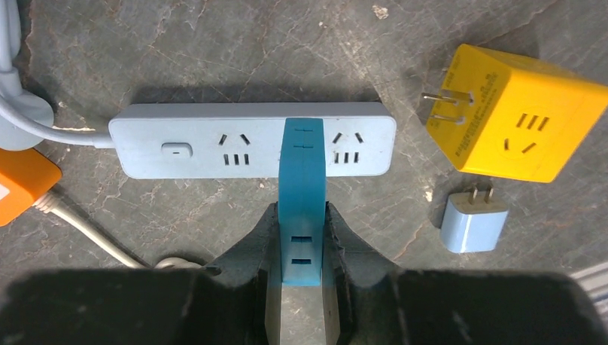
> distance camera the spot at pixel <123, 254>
28.1 centimeters
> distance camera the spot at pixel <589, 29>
19.7 centimeters
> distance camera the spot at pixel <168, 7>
18.2 centimeters
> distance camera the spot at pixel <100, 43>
19.1 centimeters
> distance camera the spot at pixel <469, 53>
18.5 centimeters
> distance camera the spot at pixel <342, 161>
21.1 centimeters
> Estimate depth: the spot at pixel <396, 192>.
26.1 centimeters
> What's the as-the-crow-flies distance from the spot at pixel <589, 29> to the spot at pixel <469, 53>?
8.3 centimeters
